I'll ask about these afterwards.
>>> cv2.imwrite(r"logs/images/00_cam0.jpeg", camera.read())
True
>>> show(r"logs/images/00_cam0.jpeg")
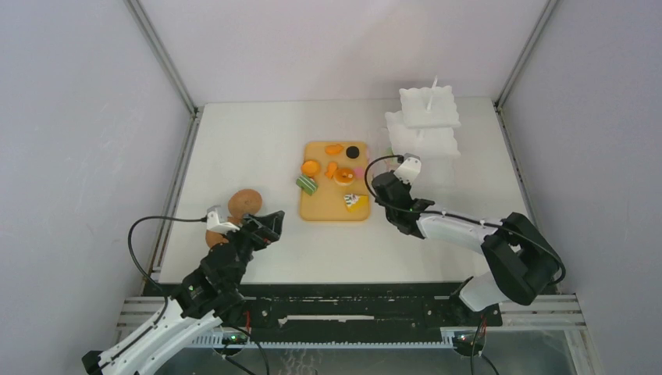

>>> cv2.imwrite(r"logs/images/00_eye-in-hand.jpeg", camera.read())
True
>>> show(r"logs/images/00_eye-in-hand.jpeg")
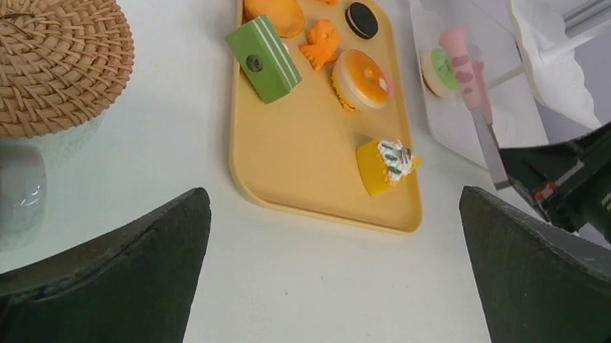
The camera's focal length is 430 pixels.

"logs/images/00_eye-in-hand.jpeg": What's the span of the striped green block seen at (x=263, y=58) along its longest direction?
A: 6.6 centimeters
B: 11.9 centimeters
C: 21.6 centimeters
A: 6.6 centimeters
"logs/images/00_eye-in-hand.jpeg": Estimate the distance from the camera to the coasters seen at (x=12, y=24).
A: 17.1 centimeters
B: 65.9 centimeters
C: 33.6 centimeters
A: 17.1 centimeters
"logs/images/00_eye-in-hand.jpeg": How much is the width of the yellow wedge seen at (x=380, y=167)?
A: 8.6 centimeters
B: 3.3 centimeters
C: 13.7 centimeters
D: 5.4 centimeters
D: 5.4 centimeters
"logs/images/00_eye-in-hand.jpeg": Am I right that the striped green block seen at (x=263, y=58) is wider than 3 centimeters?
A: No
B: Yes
B: Yes
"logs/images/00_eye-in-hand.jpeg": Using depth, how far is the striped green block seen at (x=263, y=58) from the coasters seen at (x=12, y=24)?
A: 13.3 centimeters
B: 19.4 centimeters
B: 19.4 centimeters
